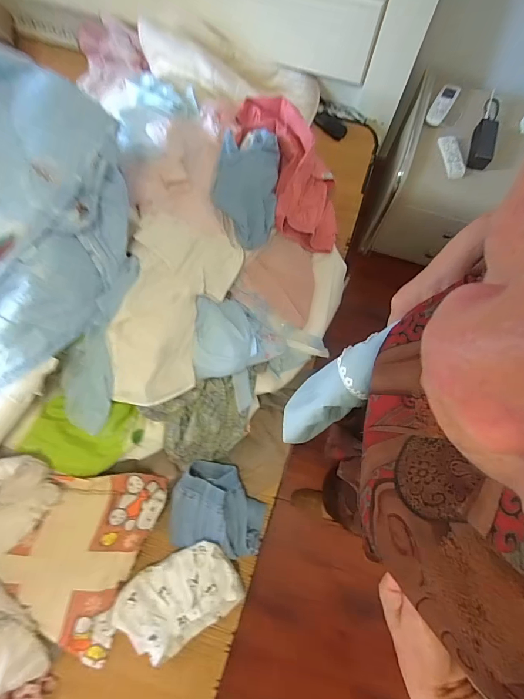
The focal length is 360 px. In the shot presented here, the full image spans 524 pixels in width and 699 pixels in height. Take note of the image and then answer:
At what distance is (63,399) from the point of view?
72.9 cm

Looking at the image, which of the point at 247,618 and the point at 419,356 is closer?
the point at 419,356

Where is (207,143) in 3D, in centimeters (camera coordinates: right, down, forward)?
(-13.5, -51.3, 90.9)

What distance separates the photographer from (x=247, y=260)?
35.38 inches

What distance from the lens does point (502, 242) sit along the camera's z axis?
1.160ft

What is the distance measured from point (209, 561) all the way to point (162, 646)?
0.200 metres

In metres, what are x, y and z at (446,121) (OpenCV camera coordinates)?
(0.544, -0.670, 1.074)

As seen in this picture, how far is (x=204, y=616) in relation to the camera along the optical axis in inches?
30.34

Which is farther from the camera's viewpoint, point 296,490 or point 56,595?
point 296,490

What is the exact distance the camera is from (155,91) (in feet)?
3.000

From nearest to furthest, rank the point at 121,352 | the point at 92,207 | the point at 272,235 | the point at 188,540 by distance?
the point at 92,207, the point at 121,352, the point at 188,540, the point at 272,235

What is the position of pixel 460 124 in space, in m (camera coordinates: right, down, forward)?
(0.592, -0.669, 1.086)

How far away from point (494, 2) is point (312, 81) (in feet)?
1.565

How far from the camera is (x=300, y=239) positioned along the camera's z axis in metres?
0.946

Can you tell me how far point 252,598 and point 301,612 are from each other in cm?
16.5

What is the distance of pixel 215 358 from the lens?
0.812 m

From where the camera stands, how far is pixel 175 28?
1030mm

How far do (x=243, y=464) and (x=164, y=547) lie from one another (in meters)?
0.270

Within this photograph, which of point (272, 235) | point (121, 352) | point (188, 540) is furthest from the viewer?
point (272, 235)

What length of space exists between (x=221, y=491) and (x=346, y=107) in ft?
3.849

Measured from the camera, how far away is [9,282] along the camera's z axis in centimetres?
59.6

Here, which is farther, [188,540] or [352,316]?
[352,316]

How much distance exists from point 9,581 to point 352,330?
112.1cm
